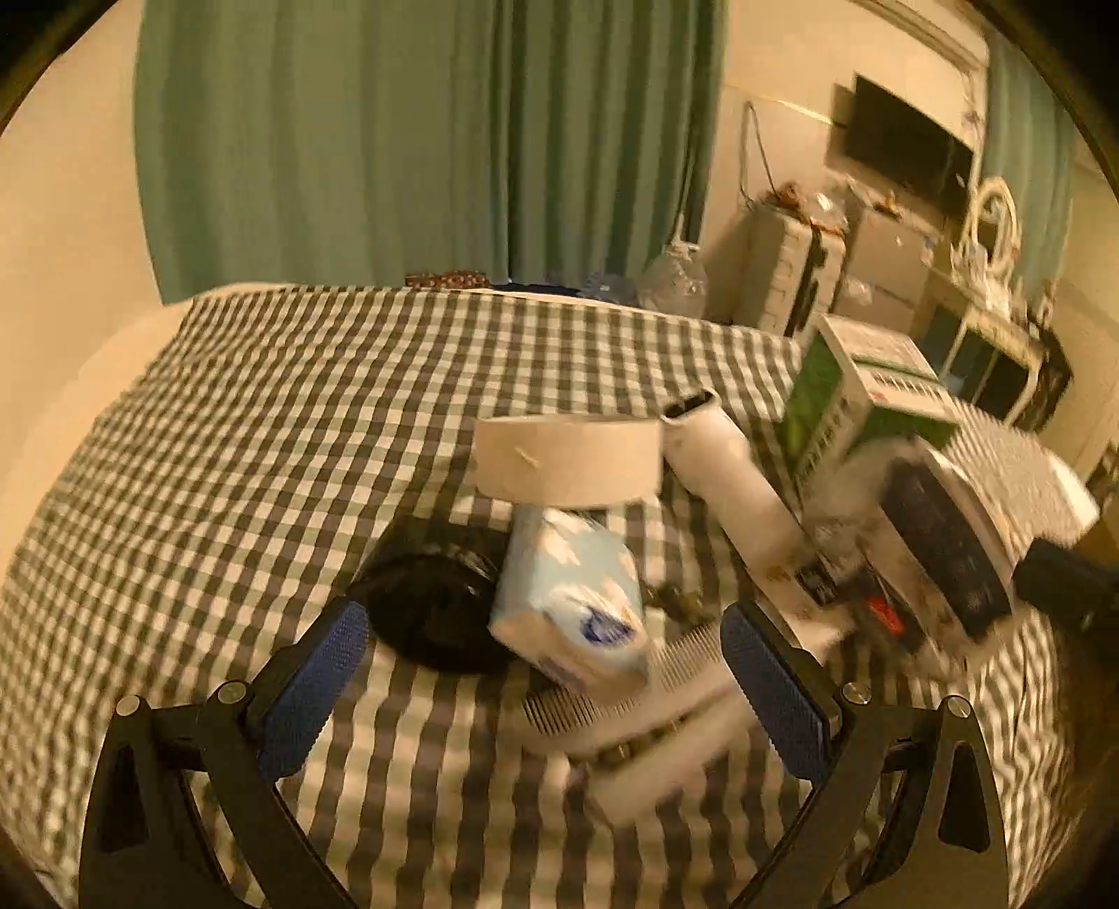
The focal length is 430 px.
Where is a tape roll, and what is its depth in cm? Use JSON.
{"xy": [567, 459], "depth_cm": 14.6}
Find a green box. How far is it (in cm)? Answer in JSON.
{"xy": [861, 406], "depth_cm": 15.7}
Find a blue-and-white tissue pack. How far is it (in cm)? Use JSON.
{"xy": [567, 595], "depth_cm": 11.2}
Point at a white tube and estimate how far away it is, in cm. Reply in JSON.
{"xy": [728, 476], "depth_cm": 19.2}
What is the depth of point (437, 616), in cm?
13.8
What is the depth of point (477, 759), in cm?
12.6
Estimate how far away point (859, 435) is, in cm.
16.5
